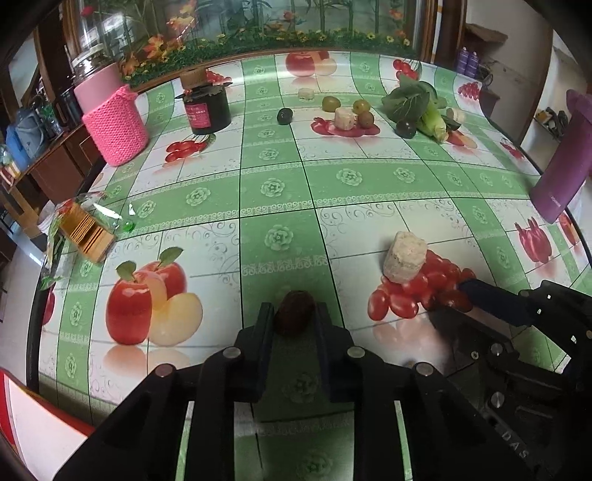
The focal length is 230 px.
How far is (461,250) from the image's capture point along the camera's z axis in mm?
147

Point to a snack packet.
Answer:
[85,230]

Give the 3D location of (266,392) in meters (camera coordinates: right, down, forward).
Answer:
(-0.015, 0.076, 0.106)

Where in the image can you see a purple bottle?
(562, 167)

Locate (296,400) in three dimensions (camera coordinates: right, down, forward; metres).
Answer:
(0.001, 0.080, 0.103)

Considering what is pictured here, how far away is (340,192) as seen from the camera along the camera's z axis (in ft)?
0.594

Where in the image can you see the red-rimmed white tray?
(34, 418)

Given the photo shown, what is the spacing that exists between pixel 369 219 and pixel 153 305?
0.553 ft

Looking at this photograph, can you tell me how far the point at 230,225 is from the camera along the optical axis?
16.7cm

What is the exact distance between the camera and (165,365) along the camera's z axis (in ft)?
0.205

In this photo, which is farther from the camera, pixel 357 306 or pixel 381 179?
pixel 381 179

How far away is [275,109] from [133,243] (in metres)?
0.254

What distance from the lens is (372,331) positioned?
12.1 centimetres

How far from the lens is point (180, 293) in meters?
0.138

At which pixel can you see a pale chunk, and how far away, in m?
(343, 117), 0.228 m

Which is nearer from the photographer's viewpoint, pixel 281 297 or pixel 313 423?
pixel 313 423

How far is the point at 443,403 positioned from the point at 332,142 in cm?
24.2

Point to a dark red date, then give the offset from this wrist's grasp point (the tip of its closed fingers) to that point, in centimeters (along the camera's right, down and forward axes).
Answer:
[294, 316], offset (0.0, -0.1, -1.8)

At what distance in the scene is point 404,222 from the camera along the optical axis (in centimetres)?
16.3

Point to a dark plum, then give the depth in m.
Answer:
[285, 115], 0.242 m

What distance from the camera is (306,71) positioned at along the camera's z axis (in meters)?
0.308

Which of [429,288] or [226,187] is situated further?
[226,187]

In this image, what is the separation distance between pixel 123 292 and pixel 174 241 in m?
0.060
